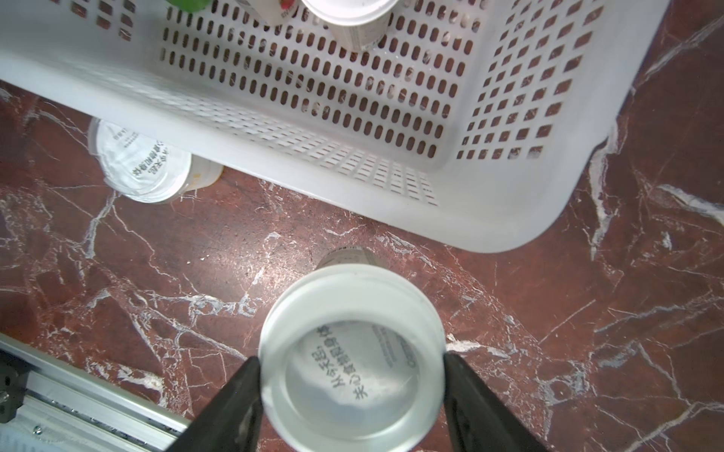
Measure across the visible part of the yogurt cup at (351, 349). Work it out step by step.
Real span ~ 6.3 cm
Endpoints: (259, 349), (444, 349)
Apparent span = 444 - 259 = 185 px
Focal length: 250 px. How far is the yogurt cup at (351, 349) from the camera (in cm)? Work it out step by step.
Distance from the camera = focal length * real span / apparent span = 250 * 6.3 / 185 = 8.5 cm
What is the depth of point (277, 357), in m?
0.08
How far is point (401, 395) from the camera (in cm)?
8.9
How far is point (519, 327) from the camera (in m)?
0.23
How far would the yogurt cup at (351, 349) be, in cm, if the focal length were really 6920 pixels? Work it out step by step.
Distance from the camera = focal length * real span / apparent span = 6920 * 6.3 / 185 = 235.7 cm
